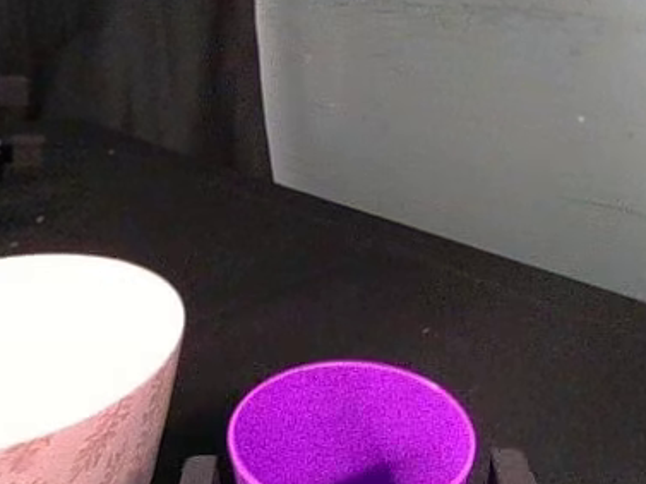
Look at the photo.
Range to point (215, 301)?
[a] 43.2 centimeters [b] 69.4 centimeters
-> a
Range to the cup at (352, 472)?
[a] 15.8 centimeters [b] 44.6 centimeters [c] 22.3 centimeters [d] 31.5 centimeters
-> c
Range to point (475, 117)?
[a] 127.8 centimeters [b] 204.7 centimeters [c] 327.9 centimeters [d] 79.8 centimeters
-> d
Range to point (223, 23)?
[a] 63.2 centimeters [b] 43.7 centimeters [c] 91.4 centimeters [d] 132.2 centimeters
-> c
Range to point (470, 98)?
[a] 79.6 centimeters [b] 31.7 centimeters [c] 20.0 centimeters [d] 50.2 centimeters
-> a
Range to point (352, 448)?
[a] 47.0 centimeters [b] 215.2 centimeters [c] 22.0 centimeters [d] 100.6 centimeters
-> c
